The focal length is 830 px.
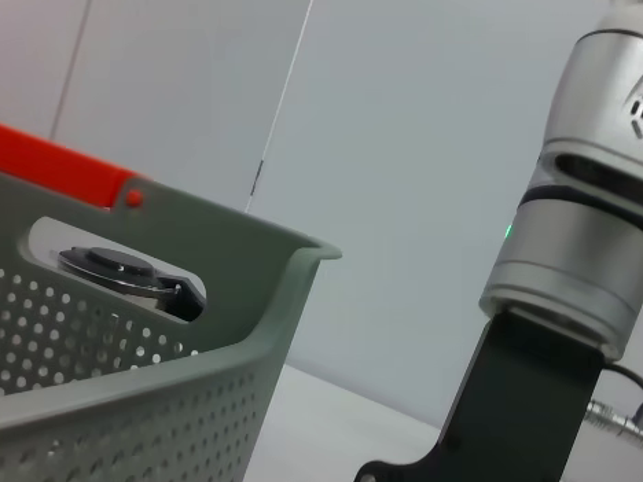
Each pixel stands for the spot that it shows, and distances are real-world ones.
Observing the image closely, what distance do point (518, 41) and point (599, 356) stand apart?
59.6 centimetres

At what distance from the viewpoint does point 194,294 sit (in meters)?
0.57

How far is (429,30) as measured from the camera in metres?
0.89

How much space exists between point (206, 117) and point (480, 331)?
351 mm

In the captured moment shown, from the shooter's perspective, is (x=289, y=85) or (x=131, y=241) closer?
(x=131, y=241)

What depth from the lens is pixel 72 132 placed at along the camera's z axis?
0.62m

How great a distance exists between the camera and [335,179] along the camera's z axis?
0.92 metres

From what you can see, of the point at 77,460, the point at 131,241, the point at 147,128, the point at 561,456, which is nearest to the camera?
the point at 77,460

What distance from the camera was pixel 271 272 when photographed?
0.40 m

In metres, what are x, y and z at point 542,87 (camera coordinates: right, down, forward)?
(0.221, -0.154, 0.849)

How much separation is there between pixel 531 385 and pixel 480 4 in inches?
24.82

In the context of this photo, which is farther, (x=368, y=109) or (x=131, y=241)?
(x=368, y=109)

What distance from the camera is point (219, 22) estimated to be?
0.77 m

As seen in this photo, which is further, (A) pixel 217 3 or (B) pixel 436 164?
(B) pixel 436 164

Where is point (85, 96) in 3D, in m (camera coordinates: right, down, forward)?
(-0.173, -0.106, 0.622)

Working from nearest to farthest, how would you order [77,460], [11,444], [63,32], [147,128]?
[11,444] < [77,460] < [63,32] < [147,128]

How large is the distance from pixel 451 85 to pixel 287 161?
198mm

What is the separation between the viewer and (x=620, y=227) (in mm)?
317

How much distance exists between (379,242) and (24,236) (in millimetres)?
509

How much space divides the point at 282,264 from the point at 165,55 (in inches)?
14.54

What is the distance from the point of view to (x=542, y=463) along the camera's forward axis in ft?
1.03

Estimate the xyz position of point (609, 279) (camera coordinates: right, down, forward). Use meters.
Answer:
(0.108, 0.015, 0.316)

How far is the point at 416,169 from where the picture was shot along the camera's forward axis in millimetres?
892
